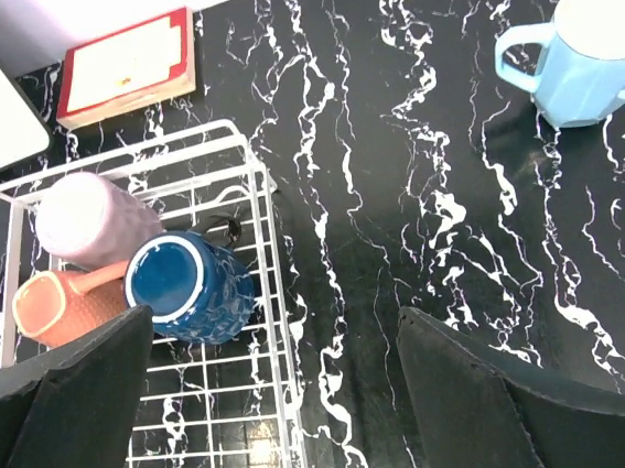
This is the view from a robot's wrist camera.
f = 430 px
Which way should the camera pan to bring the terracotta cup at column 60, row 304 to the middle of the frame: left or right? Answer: left
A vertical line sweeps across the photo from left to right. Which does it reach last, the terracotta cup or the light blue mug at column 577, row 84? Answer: the light blue mug
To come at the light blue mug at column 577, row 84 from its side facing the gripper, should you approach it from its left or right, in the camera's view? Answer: left
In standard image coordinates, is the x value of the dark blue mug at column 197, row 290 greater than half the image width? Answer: no
